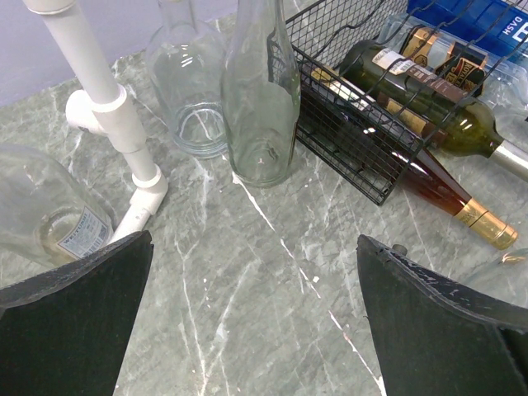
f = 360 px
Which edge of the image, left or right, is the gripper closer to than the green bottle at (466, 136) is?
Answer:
left
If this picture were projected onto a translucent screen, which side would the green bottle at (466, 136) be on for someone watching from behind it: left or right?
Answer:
left
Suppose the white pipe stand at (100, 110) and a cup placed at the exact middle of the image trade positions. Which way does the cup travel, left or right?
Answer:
left
